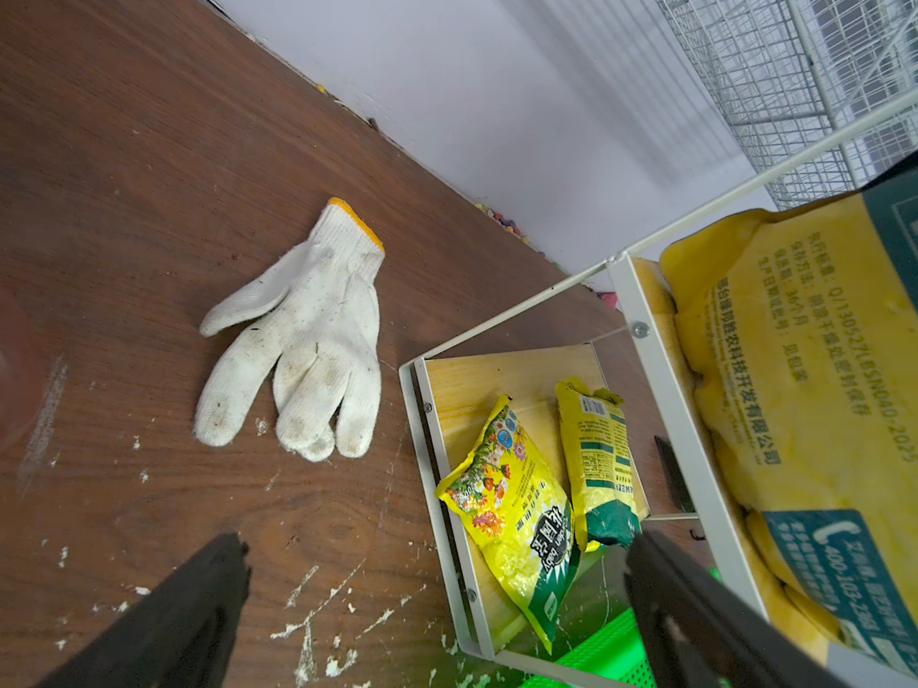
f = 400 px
Checking the green basket at (x=611, y=654) against the yellow-and-green fertilizer bag at (x=503, y=490), the one nearer my gripper is the yellow-and-green fertilizer bag.
